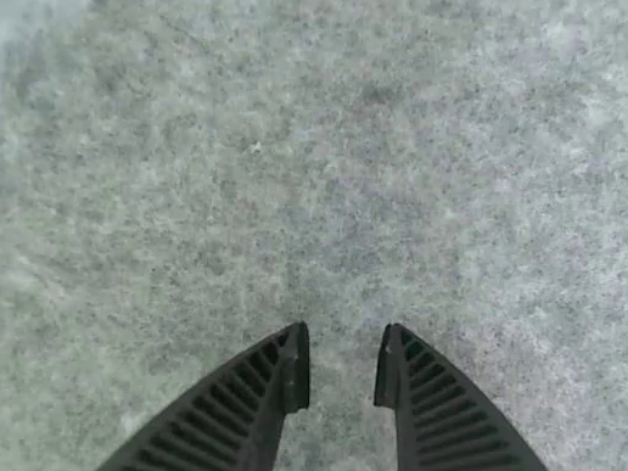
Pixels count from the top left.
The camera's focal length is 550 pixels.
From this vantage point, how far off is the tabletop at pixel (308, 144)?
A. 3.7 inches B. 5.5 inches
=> B
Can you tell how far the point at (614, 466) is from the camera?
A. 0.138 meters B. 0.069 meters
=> A
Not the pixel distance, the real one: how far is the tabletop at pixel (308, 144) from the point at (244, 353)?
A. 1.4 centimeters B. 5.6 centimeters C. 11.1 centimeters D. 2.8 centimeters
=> B
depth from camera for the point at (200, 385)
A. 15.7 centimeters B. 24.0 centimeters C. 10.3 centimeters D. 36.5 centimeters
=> C
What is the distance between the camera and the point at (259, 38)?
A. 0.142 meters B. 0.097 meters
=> A
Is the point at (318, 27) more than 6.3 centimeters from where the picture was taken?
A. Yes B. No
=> A
